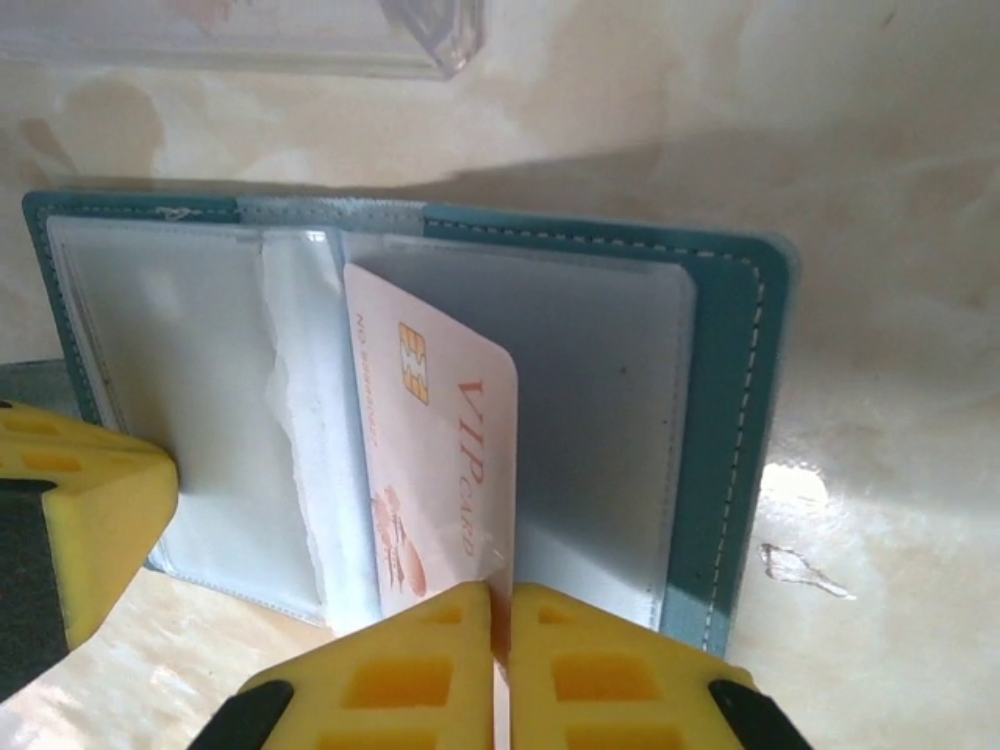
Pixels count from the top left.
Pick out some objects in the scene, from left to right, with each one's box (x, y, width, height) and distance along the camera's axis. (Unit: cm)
1. clear plastic box: [0, 0, 483, 78], 9.9 cm
2. teal card holder: [23, 192, 774, 461], 8.9 cm

